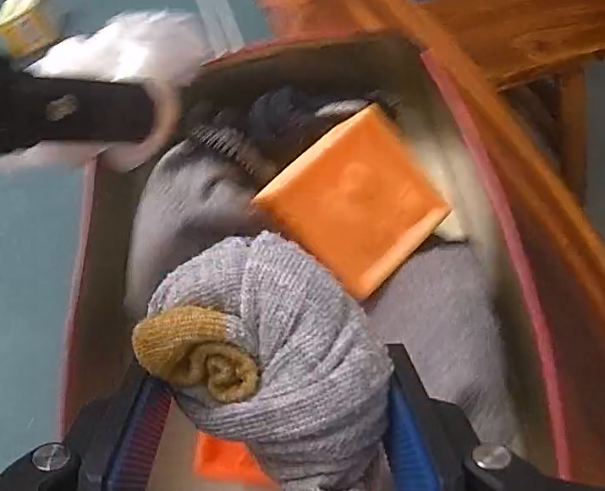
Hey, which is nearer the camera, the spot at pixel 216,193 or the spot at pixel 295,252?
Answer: The spot at pixel 295,252
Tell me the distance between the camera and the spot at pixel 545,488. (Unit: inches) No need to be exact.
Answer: 3 inches
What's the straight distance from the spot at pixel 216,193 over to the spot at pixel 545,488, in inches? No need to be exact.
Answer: 7 inches
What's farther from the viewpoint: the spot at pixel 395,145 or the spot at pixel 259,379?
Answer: The spot at pixel 395,145
